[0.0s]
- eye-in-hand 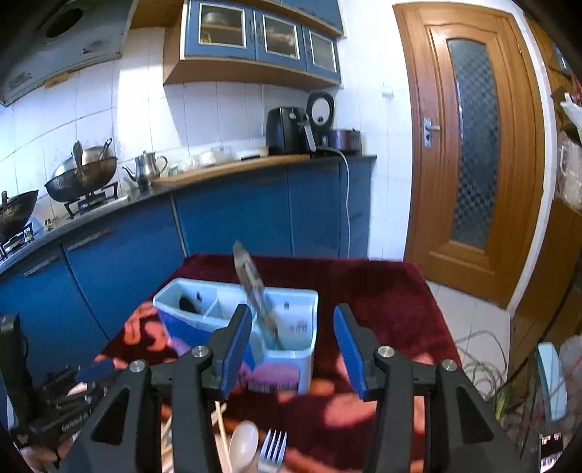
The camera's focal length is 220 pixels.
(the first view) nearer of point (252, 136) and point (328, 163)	Point (328, 163)
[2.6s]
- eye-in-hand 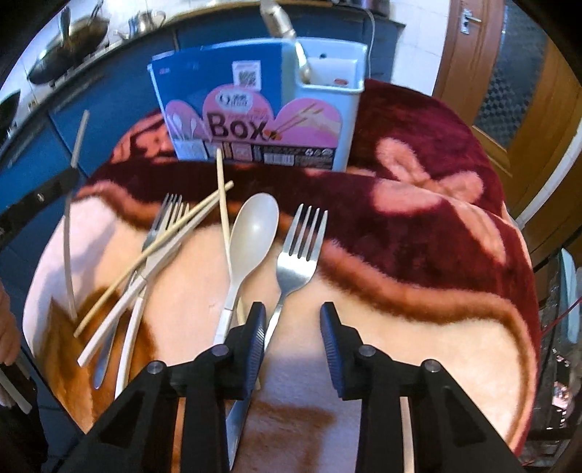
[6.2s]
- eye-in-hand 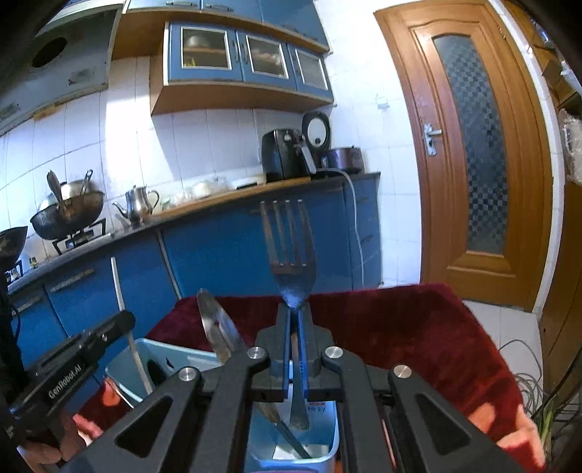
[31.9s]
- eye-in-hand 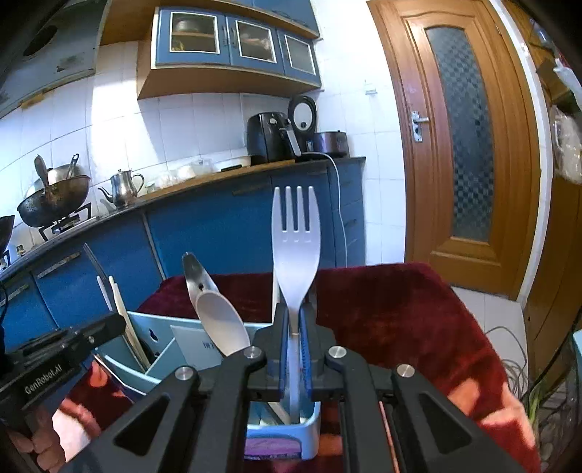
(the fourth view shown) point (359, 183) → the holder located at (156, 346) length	136.5 cm
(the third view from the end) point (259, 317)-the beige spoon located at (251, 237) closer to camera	Point (259, 317)
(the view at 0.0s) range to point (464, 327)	90.9 cm
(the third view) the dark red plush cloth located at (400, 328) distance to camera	28.2 cm
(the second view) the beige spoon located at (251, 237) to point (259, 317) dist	5.8 cm
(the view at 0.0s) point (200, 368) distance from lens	6.8 cm
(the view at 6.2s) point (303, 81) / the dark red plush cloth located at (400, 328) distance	134.7 cm
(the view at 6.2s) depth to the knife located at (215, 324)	14.2 cm
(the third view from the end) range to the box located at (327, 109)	13.7 cm
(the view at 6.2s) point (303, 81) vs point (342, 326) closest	Point (342, 326)
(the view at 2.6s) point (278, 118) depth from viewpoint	14.6 cm
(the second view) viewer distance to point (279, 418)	9.4 cm
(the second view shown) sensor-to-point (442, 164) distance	19.6 cm
